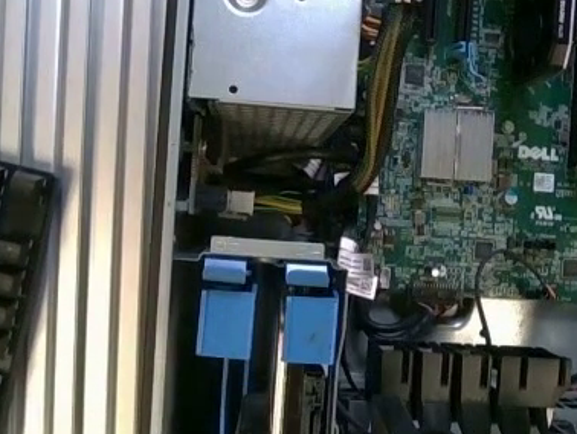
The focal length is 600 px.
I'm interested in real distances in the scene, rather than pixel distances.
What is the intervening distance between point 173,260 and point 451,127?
0.707 feet

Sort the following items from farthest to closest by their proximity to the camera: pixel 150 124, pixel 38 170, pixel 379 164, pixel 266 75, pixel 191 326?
pixel 150 124, pixel 38 170, pixel 379 164, pixel 191 326, pixel 266 75

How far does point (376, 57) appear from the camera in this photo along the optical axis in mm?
294

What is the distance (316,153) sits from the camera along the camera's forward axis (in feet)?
0.954

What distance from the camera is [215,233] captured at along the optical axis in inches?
11.69

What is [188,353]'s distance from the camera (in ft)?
0.859

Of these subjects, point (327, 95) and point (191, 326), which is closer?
point (327, 95)

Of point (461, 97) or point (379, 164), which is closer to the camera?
point (379, 164)

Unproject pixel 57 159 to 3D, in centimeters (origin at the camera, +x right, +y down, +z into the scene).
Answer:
(-15.0, -3.7, 38.7)

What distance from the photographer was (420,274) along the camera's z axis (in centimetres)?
37.9

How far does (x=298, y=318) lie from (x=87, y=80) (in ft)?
0.791

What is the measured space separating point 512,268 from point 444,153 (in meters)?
0.086

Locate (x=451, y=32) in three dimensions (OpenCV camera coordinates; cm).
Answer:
(10.2, -11.5, 38.0)

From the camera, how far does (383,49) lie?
0.962ft

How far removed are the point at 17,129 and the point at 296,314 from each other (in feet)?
0.825

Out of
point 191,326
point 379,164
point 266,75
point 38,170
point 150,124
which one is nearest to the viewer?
point 266,75

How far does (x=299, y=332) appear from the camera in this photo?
23.5 centimetres

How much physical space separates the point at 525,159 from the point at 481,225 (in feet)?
0.166

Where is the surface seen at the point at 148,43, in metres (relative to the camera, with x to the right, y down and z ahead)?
(-0.091, -0.113, 0.391)

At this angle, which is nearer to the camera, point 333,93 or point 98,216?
point 333,93

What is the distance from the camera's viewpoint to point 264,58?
22.5 centimetres

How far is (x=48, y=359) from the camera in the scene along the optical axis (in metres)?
0.388

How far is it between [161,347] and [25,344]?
0.669 ft
